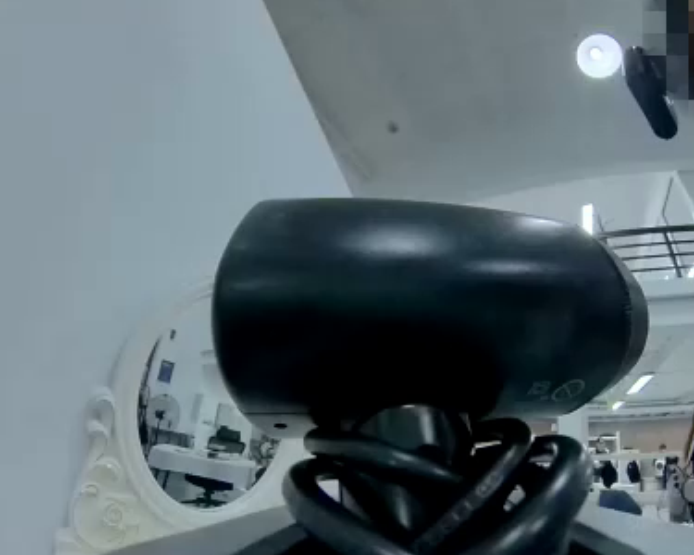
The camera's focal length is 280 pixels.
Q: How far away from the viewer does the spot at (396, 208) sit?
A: The camera is separated from the spot at (396, 208) by 3.7 inches.
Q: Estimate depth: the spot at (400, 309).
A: Seen from the camera, the spot at (400, 309) lies at a depth of 3.0 inches.
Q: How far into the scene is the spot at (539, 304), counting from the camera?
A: The spot at (539, 304) is at a depth of 2.9 inches.
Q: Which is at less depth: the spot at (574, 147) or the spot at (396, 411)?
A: Measured from the camera, the closer of the spot at (574, 147) and the spot at (396, 411) is the spot at (396, 411).
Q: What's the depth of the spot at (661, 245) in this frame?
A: The camera is separated from the spot at (661, 245) by 79.6 inches.
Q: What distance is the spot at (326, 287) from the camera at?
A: The z-distance from the camera to the spot at (326, 287) is 3.2 inches.
